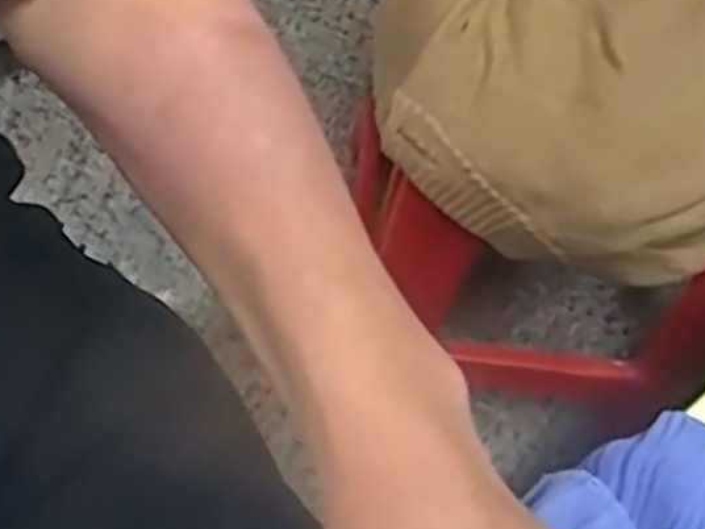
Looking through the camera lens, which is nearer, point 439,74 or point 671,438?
point 671,438

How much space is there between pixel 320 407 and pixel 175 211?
85 millimetres

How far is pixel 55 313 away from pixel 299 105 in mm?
182

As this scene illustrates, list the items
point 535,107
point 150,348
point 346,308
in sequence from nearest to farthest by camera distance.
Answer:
point 346,308, point 150,348, point 535,107

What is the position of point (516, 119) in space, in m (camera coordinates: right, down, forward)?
(0.107, -0.095, 0.643)

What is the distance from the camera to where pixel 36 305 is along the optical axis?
1.432ft

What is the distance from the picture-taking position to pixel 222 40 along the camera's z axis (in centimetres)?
31.7

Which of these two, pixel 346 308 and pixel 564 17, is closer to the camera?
pixel 346 308

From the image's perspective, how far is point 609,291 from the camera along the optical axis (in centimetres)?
110.5

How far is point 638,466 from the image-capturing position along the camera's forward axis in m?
0.326

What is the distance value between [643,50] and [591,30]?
4.4 cm

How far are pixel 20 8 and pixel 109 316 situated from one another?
0.169 metres

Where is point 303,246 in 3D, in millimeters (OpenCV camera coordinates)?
(-15, -5, 293)

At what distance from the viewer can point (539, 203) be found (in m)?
0.661

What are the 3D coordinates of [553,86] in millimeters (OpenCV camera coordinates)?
(130, -116, 640)

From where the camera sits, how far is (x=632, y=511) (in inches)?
12.53

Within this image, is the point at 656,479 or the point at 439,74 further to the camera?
the point at 439,74

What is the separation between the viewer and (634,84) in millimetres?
642

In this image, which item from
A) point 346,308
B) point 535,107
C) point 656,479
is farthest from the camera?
point 535,107

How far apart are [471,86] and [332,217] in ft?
1.229

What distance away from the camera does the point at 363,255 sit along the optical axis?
0.307m

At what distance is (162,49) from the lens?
12.23 inches

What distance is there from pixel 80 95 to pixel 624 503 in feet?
0.726
